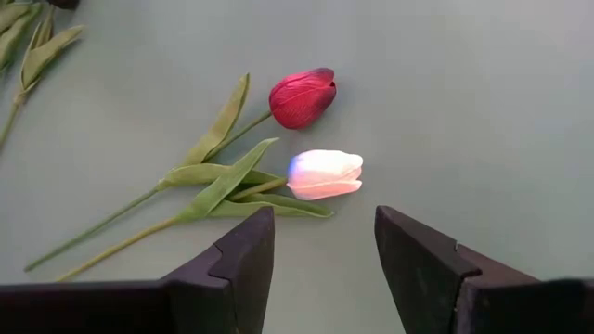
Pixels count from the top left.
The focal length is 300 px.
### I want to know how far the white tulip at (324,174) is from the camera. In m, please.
0.179

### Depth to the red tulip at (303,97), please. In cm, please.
19.1

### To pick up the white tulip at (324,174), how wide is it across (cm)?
3.0

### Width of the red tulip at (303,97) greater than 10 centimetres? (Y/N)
N

